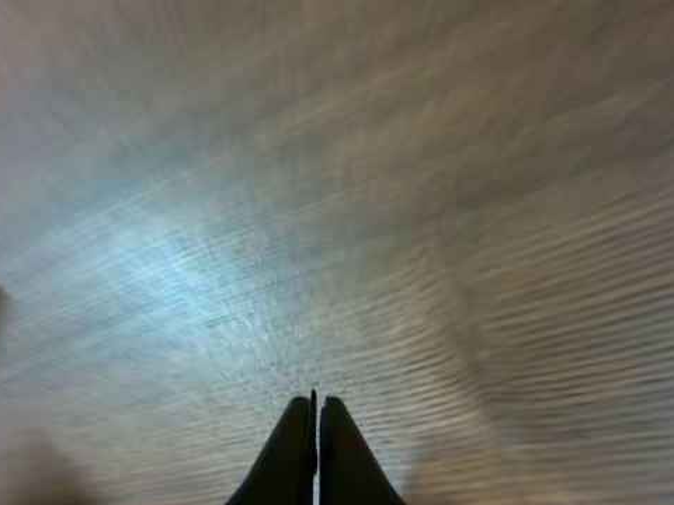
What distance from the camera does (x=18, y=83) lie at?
153mm

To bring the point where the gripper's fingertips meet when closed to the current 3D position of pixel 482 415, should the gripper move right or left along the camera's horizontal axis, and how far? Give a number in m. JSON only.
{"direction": "right", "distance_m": 0.041}

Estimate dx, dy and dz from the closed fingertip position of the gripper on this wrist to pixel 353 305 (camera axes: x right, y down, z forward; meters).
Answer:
(0.009, -0.020, 0.029)

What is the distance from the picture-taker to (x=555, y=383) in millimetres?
110

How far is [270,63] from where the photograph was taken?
0.404 feet

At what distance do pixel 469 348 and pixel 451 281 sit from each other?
0.018 m

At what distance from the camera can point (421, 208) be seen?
0.115 metres

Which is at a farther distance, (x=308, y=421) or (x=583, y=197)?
(x=583, y=197)

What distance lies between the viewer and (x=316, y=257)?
4.95 inches

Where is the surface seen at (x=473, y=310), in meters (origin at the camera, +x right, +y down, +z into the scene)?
(0.034, 0.014, 0.114)

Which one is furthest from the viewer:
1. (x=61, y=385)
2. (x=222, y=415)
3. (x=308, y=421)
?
(x=61, y=385)

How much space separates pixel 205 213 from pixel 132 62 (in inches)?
2.08

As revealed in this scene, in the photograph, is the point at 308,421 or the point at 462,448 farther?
the point at 462,448

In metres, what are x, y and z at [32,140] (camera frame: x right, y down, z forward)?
(-0.107, -0.039, 0.154)

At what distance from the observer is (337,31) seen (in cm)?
11.6

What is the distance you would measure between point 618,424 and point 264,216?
0.333ft

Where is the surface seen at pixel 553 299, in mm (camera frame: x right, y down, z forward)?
(51, 11, 108)

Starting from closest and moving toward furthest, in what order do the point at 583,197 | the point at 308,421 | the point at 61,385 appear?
the point at 308,421 < the point at 583,197 < the point at 61,385

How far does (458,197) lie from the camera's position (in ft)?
0.368

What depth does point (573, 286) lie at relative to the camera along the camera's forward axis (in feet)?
0.349

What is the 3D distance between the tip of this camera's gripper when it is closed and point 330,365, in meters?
0.034

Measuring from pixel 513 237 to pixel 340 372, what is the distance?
0.058 meters

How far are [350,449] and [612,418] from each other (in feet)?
0.240

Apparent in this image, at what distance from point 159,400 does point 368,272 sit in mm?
86

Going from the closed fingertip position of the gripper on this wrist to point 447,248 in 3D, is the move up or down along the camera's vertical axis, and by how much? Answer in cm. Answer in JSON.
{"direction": "up", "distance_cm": 3.5}

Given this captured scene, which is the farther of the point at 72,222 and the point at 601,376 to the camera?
the point at 72,222

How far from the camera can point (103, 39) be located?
0.140m
